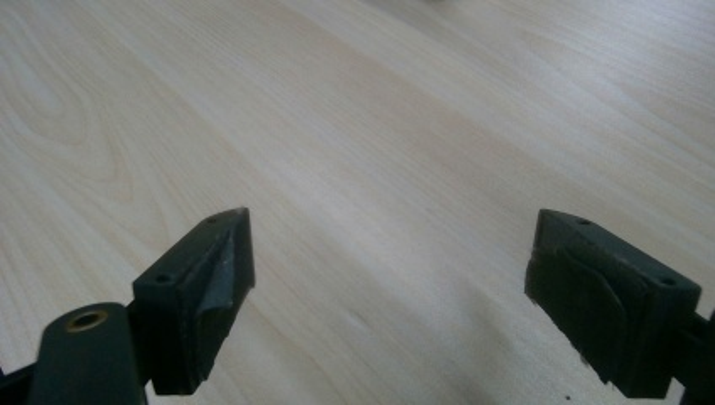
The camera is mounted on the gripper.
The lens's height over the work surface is 130 mm.
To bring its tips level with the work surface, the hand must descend 27 mm.
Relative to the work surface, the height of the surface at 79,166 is 0 mm.
